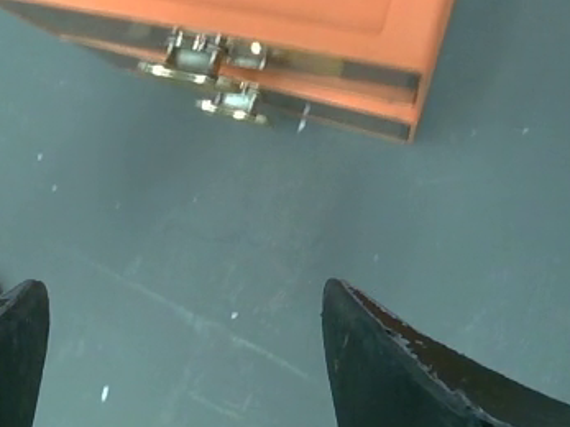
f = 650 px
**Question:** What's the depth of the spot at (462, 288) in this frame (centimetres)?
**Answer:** 32.8

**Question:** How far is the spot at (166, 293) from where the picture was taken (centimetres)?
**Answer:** 35.3

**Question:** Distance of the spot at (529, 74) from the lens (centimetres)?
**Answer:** 32.4

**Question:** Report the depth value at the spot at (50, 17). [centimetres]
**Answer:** 23.5

